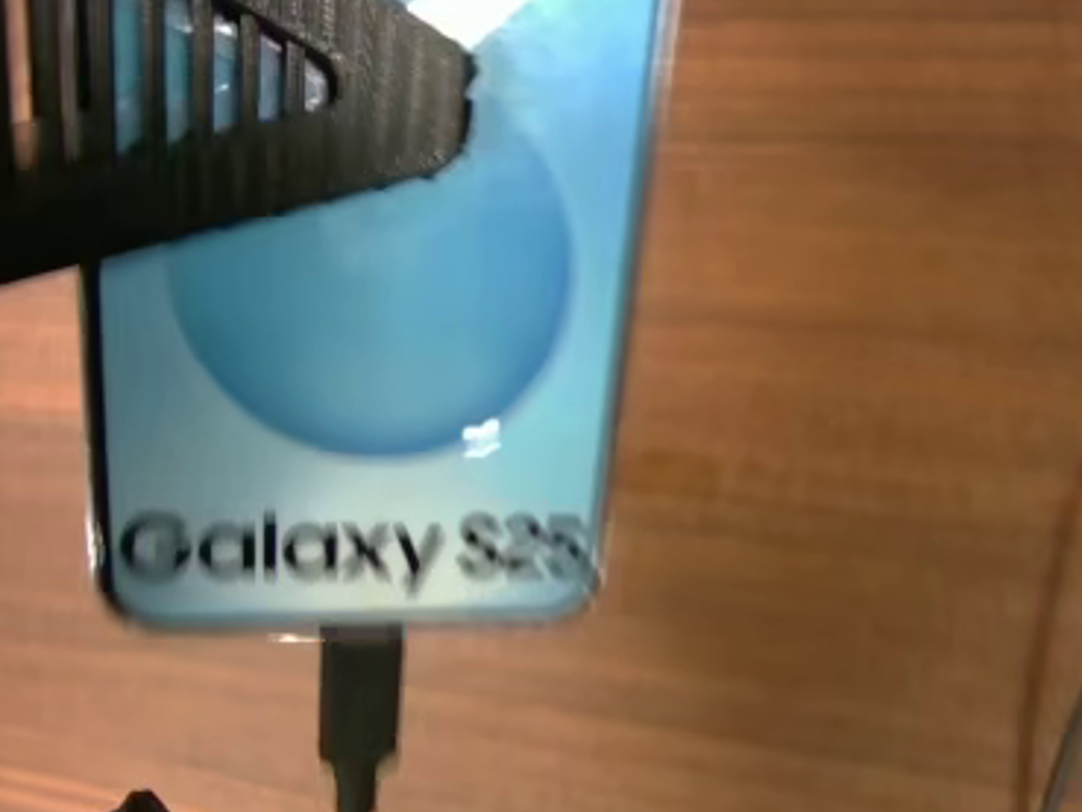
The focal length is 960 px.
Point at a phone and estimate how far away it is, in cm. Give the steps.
Location: (359, 350)
Endpoints: (86, 306), (628, 306)
Size in pixels = 628 - 86 = 542 px
Real size ≈ 7.0 cm
Depth = focal length × real size / size in pixels = 960 × 7.0 / 542 = 12.4 cm
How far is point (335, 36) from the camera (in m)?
0.11
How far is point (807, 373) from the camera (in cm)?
30.4
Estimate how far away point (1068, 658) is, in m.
0.28
